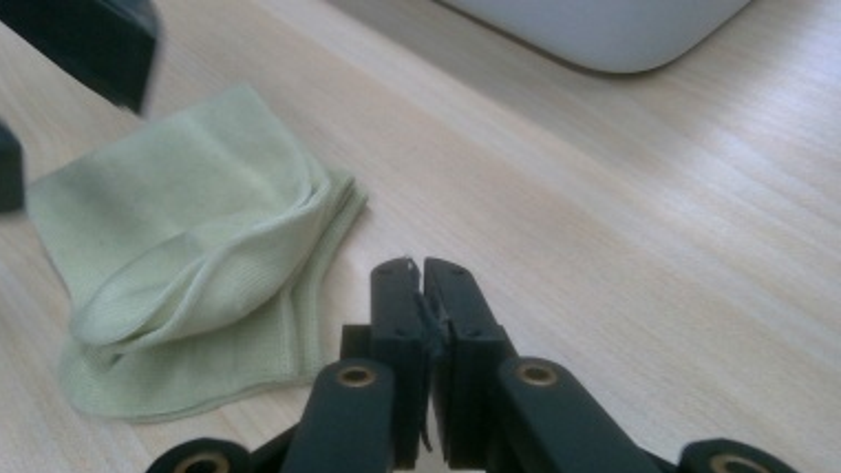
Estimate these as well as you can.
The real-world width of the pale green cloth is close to 10 centimetres.
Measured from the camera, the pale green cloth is 11 centimetres away.
